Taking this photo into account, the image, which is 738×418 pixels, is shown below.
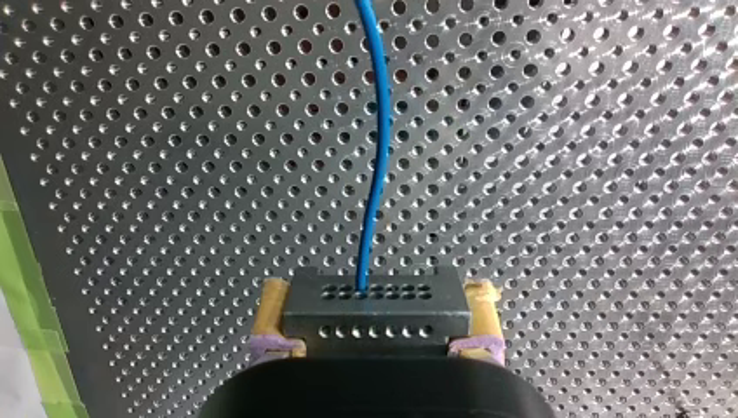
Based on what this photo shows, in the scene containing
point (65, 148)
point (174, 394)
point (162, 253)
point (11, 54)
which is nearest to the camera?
point (11, 54)

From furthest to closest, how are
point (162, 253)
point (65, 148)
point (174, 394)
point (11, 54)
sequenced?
point (174, 394) → point (162, 253) → point (65, 148) → point (11, 54)

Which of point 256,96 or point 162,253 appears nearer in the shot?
point 256,96

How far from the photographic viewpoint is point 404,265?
0.404 meters

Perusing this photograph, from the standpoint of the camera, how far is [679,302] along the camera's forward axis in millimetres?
397

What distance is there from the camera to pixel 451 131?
1.147ft

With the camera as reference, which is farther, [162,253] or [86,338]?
[86,338]

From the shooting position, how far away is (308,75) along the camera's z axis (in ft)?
1.133

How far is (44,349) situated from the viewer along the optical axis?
0.479 meters

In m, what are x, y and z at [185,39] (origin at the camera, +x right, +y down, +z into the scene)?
(-0.119, -0.118, 0.337)

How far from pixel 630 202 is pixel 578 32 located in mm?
124

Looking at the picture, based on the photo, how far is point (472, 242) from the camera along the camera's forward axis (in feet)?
1.273

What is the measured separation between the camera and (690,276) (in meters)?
0.385

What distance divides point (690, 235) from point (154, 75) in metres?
0.386

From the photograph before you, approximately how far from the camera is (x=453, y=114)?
0.344 m

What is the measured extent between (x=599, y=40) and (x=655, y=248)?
0.511ft

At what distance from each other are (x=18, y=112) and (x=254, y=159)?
17.0cm

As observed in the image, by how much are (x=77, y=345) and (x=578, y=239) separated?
43.6 cm

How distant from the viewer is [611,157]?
349 millimetres

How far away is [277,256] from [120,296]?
0.145 metres

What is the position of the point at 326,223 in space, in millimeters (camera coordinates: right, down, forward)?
(-34, 0, 392)

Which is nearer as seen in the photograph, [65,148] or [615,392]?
[65,148]

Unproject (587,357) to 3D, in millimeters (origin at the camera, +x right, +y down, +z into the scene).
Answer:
(176, 109, 429)
